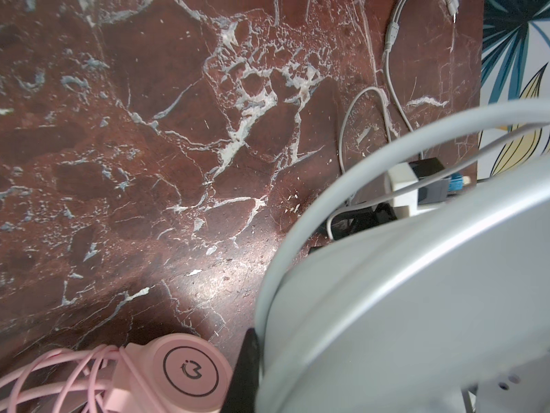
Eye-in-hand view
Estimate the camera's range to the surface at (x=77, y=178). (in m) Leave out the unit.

0.181

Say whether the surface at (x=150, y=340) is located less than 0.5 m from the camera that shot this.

yes

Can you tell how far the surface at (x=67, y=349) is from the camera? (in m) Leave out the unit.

0.183

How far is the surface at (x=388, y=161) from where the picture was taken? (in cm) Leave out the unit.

6.7

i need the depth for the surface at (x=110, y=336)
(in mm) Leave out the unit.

211

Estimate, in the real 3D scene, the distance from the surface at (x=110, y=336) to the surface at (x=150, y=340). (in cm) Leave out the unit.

3.8

